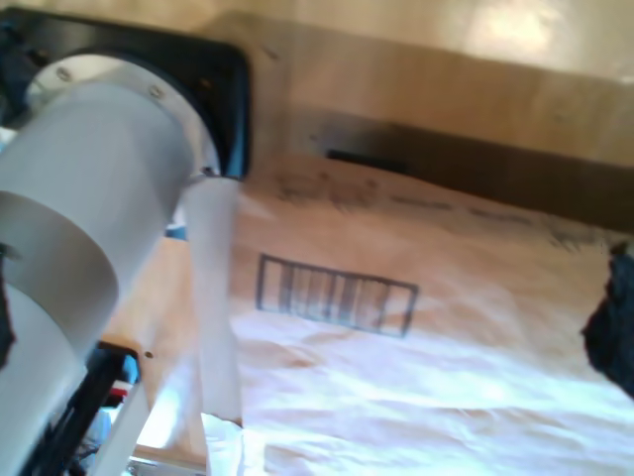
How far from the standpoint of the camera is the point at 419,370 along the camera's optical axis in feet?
1.074

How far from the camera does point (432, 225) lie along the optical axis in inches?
10.55

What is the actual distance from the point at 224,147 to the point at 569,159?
199 mm

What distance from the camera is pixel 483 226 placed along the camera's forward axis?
0.884 feet

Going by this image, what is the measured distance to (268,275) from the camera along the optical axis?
0.955 feet

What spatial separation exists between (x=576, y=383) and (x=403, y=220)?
0.135 m

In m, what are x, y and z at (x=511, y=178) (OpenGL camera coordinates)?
(0.115, 0.037, -0.352)

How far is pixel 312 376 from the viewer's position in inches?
14.29

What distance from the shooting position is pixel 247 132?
36.5 centimetres

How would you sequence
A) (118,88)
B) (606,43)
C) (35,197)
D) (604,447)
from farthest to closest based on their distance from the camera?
(604,447) → (118,88) → (606,43) → (35,197)

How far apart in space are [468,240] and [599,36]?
12.3cm

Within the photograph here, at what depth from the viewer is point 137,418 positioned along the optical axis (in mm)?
581

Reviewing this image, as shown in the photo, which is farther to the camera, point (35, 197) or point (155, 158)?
point (155, 158)

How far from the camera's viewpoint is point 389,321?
293 millimetres

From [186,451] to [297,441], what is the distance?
24.2 cm

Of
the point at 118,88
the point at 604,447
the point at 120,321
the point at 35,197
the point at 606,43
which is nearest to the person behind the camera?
the point at 35,197

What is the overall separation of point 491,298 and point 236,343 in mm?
149

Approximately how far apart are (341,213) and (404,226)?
0.029 m

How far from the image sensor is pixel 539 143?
13.18 inches

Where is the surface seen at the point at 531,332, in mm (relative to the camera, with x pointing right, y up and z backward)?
(101, -42, -284)

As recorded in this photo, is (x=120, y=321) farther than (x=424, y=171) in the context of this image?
Yes

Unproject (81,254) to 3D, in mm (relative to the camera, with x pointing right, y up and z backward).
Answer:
(-101, -5, -263)

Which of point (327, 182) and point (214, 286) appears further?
point (214, 286)
